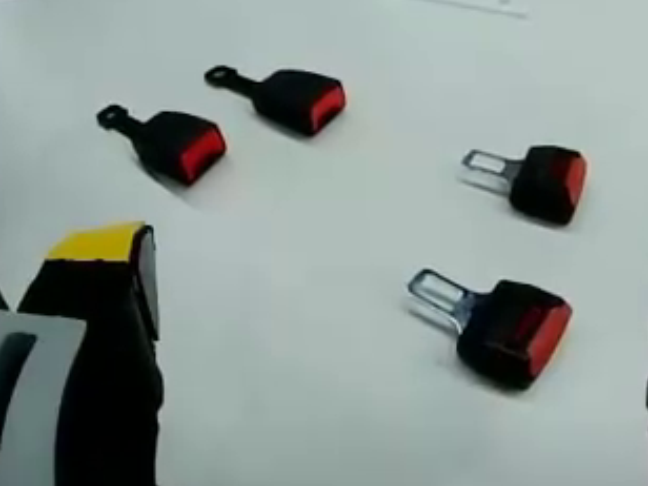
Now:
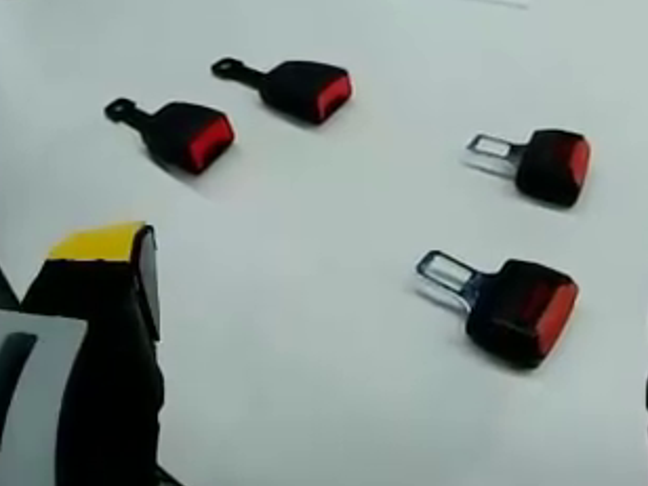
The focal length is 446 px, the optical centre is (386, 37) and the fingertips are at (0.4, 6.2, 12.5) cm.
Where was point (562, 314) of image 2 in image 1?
[554, 337]
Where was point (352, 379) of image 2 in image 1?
[342, 397]
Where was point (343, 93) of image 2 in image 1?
[337, 104]
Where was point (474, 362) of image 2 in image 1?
[464, 383]
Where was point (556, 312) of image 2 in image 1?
[547, 335]
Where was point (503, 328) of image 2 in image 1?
[495, 350]
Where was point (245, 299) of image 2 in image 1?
[236, 313]
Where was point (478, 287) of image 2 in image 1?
[470, 307]
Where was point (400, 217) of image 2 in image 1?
[394, 232]
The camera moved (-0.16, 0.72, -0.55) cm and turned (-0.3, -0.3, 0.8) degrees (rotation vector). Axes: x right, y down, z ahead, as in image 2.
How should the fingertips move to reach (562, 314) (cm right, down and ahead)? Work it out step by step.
Match in image 1: (554, 337)
Lens distortion: too large to triangulate
Depth by eye ≈ 18.0 cm
Right of the camera ≈ 8.9 cm
Down from the camera ≈ 14.0 cm
From the fingertips = (right, down, depth) − fingertips = (8.9, 14.0, 18.0) − (0.4, 6.2, 12.5) = (8.5, 7.8, 5.5) cm
Would closing now pinch that exact spot? no
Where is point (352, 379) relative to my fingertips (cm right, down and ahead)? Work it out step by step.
Match in image 1: (342, 397)
Lens distortion: too large to triangulate
Depth by eye ≈ 17.6 cm
Right of the camera ≈ -1.7 cm
Down from the camera ≈ 17.3 cm
From the fingertips = (right, down, depth) − fingertips = (-1.7, 17.3, 17.6) − (0.4, 6.2, 12.5) = (-2.1, 11.1, 5.1) cm
Would closing now pinch that exact spot? no
